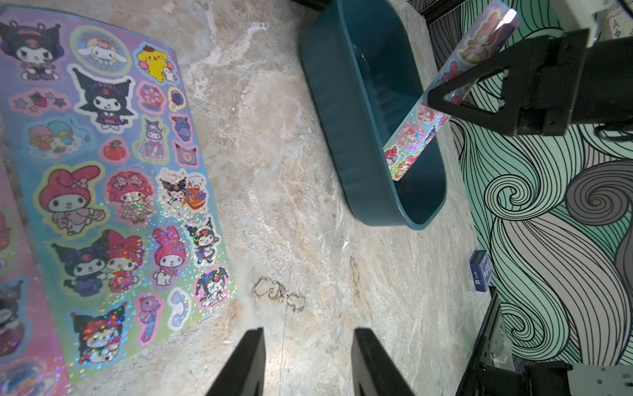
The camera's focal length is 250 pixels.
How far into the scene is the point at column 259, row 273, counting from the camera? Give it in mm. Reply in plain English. The camera sees the point at column 259, row 273 at a depth of 191 mm.
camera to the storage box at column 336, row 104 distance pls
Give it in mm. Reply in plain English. The storage box at column 336, row 104 appears at a camera distance of 252 mm.
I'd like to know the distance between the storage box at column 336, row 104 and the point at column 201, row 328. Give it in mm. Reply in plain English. Straight-line distance, the storage box at column 336, row 104 to the point at column 201, row 328: 214 mm.
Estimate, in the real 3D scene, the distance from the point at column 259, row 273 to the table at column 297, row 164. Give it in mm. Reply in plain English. The distance from the point at column 259, row 273 to the table at column 297, row 164 is 102 mm.
